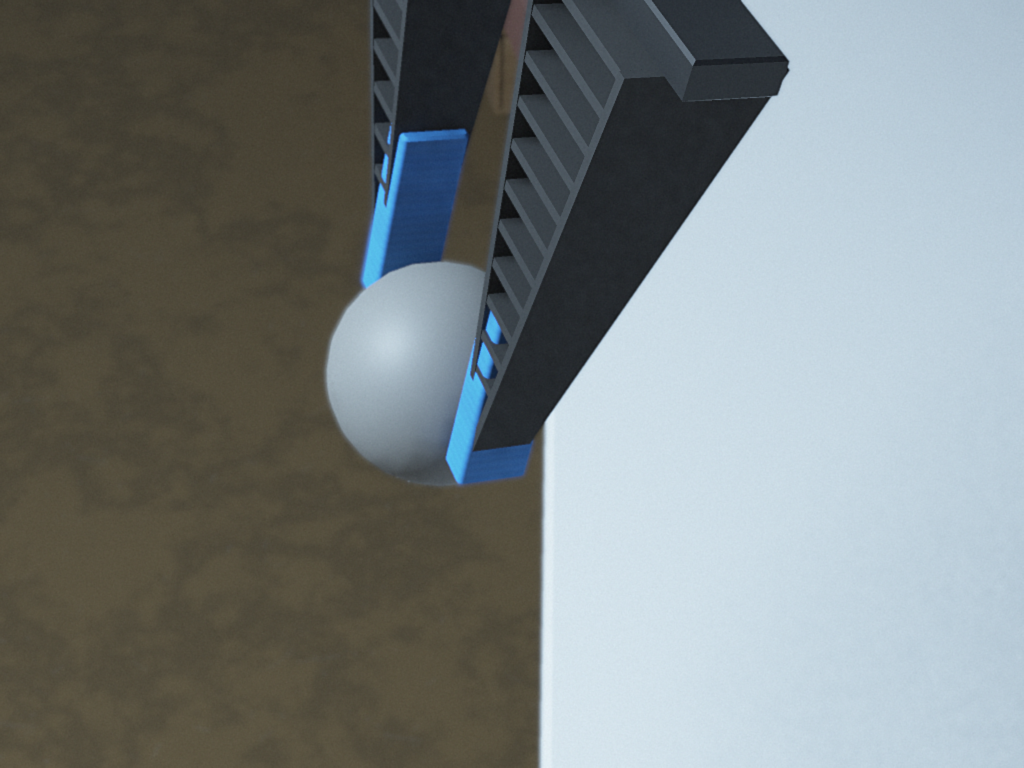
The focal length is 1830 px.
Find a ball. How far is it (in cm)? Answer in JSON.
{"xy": [406, 367], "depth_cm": 30.6}
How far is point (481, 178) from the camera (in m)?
1.865
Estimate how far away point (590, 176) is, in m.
0.239
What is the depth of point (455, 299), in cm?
31.0
